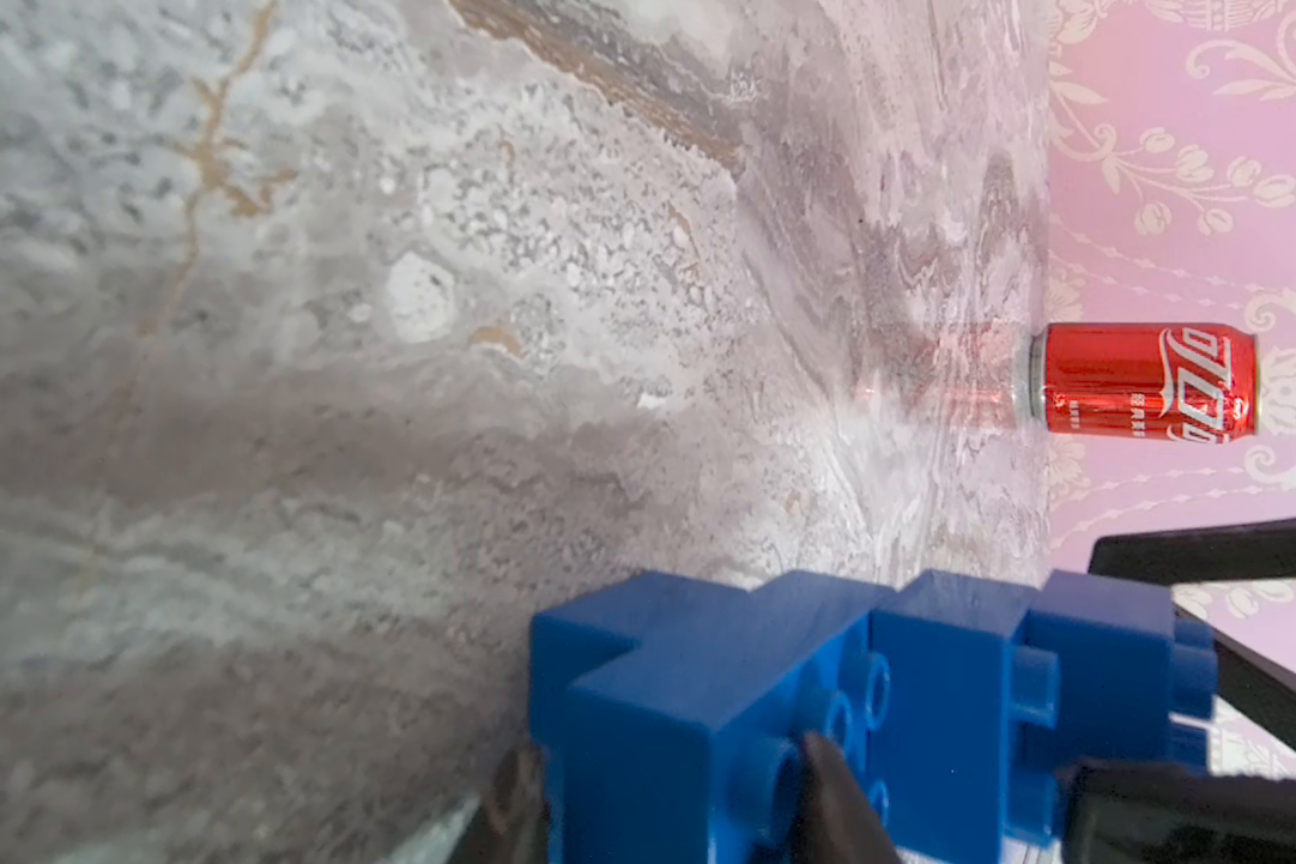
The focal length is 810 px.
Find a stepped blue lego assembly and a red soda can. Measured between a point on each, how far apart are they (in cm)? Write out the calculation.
Stepped blue lego assembly: at (963, 684), depth ≈ 11.3 cm
Red soda can: at (1131, 380), depth ≈ 46.8 cm
Gap in the image plane ≈ 22.6 cm
Depth gap = 46.8 - 11.3 = 35.5 cm
Distance = sqrt(gap in the image plane^2 + depth gap^2) = sqrt(22.6^2 + 35.5^2) = 42.1 cm
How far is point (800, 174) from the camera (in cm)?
19.8
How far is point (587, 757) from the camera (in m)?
0.09
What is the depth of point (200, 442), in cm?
7.6
